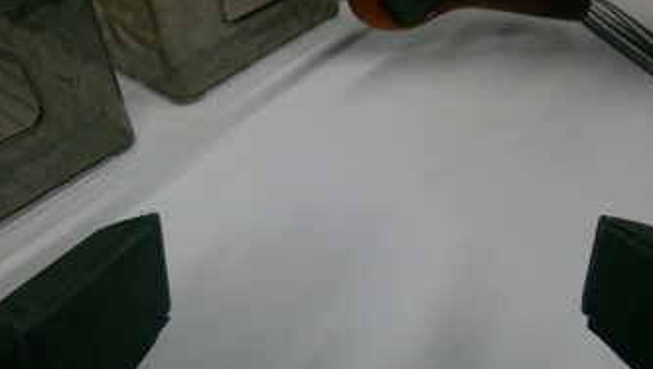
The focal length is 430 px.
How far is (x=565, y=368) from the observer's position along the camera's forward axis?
135mm

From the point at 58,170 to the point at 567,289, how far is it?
208 mm

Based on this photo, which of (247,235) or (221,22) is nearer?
(247,235)

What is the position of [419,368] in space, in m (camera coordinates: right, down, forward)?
(0.030, 0.059, 0.133)

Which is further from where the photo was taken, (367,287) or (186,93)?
(186,93)

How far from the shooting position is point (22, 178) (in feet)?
0.554

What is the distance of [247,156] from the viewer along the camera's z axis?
0.667ft

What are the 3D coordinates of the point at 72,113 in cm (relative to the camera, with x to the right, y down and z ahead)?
(-10.2, -2.8, 17.3)

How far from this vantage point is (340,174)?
0.644 ft

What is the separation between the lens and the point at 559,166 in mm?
205

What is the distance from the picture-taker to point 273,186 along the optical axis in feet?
0.623

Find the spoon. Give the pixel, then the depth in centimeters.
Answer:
(511, 4), 27.2 centimeters

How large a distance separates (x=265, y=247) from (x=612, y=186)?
0.163 metres

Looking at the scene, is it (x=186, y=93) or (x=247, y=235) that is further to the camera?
(x=186, y=93)

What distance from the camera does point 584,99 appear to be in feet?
0.814

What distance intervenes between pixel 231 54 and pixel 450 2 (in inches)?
5.27

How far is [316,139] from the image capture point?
0.213m

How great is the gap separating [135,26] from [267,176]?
98 millimetres
